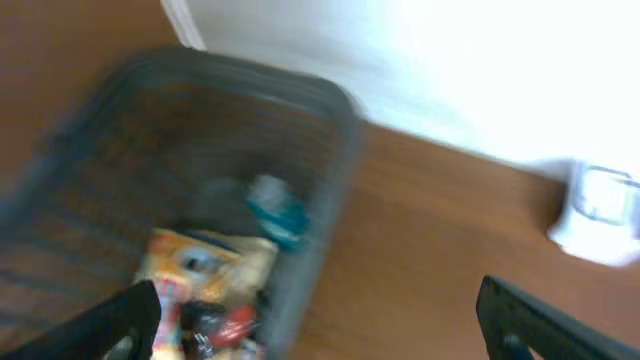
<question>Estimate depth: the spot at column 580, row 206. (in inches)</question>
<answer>19.5</answer>
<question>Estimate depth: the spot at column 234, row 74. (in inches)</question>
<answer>14.4</answer>
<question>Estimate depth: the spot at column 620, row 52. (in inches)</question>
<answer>15.5</answer>
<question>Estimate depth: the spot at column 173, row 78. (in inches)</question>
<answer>15.7</answer>
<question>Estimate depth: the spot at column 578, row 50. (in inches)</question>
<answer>16.1</answer>
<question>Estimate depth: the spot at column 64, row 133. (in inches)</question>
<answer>13.2</answer>
